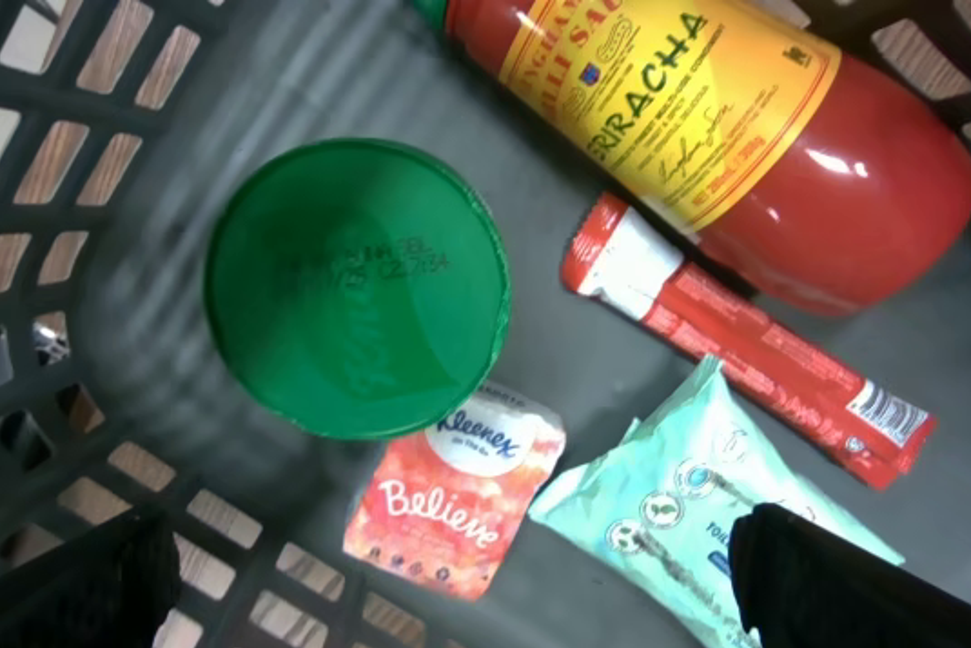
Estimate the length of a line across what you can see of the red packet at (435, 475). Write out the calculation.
Real size ≈ 5.3 cm
Edges: (387, 451), (522, 518)
Size in the image = √((522 − 387)² + (518 − 451)²) = 151 px
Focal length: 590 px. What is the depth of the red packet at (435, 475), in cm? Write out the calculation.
Depth = focal length × real size ÷ size in the image = 590 × 5.3 ÷ 151 = 20.7 cm
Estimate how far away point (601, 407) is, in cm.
22.1
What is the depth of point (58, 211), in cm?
16.8
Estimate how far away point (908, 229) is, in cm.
14.4
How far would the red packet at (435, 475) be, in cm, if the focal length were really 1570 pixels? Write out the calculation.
Depth = focal length × real size ÷ size in the image = 1570 × 5.3 ÷ 151 = 55.1 cm
